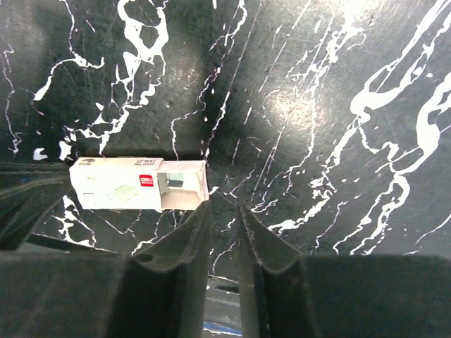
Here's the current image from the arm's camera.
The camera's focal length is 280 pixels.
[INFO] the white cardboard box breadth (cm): 3
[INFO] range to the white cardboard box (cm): 17
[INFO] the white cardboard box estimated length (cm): 8
